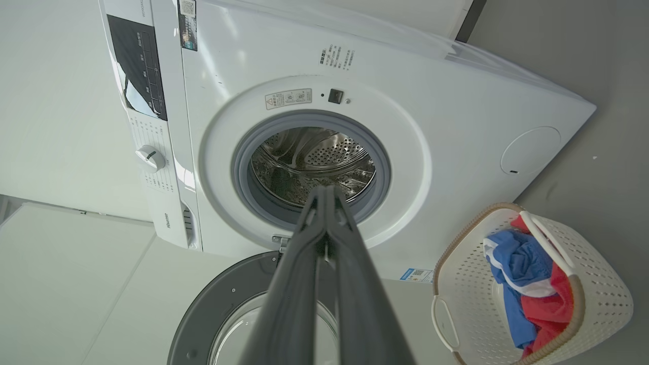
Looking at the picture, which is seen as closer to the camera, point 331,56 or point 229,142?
point 331,56

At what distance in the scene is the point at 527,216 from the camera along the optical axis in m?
0.386

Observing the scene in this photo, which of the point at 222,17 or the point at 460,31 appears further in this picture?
the point at 460,31

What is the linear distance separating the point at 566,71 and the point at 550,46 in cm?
8.9

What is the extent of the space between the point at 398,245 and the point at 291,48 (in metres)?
0.526

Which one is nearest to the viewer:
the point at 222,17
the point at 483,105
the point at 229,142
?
the point at 222,17

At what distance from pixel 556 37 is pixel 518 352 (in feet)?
2.262

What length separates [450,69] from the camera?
37.6 centimetres

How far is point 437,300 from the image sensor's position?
0.567 meters

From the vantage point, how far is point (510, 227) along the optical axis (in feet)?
1.586

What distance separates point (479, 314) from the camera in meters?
0.552

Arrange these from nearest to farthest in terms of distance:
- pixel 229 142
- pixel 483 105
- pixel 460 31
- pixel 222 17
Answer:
pixel 222 17 → pixel 483 105 → pixel 229 142 → pixel 460 31

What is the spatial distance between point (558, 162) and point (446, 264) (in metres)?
0.316

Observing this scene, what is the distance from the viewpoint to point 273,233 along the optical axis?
66.3 centimetres

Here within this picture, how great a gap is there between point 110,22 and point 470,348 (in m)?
0.838

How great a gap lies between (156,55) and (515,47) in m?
0.839

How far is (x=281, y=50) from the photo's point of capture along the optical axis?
36.1 centimetres

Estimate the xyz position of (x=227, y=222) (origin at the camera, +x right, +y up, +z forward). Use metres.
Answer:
(-0.228, -0.104, 0.608)

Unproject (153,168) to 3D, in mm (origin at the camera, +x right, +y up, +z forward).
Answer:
(-337, 23, 500)

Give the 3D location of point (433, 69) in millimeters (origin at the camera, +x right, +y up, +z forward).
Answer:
(170, 168, 376)

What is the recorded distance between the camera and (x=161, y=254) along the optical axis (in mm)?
1243

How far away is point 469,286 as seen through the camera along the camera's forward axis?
59.1cm

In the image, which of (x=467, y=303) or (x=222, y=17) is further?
(x=467, y=303)
